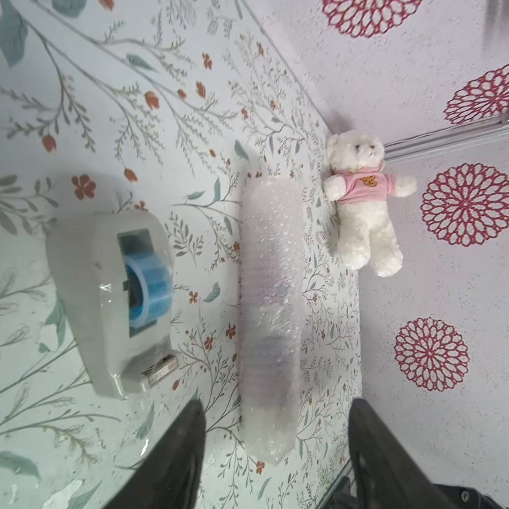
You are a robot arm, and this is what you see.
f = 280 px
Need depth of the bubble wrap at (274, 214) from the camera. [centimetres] The distance between the lens and the bubble wrap at (274, 214) is 31.7cm.
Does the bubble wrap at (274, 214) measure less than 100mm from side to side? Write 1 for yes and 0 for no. 1
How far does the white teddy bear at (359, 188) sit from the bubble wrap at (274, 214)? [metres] As the crow flies, the bubble wrap at (274, 214) to the white teddy bear at (359, 188) is 0.350m.
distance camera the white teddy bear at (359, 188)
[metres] The white teddy bear at (359, 188) has a depth from the camera of 0.607m.
